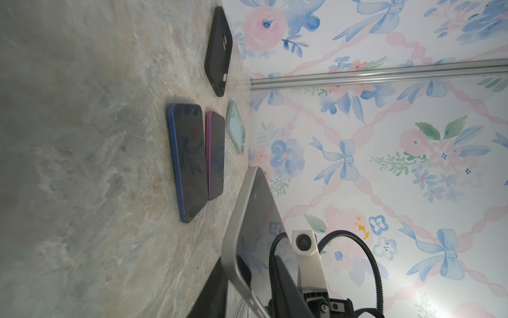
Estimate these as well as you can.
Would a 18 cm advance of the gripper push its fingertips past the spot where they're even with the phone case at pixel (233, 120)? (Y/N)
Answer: N
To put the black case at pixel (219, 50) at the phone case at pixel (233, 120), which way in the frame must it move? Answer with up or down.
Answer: down
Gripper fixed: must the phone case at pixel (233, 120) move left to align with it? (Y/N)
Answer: N
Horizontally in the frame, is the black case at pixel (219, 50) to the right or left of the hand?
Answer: left
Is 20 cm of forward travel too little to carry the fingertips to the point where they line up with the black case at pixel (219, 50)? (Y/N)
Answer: Y
